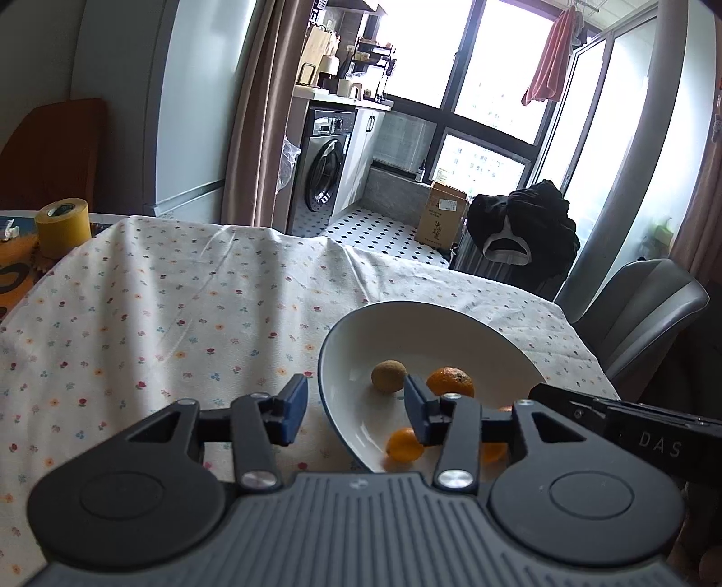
1. Do you see a brown kiwi anywhere? (Y/N)
Y
2. Which is closer: the surface at (469,451), the surface at (213,399)?
Between the surface at (469,451) and the surface at (213,399), the lens is nearest to the surface at (469,451).
3. At which pixel can you see a white bowl, and how far away, in centimetres?
(433,325), 31.3 cm
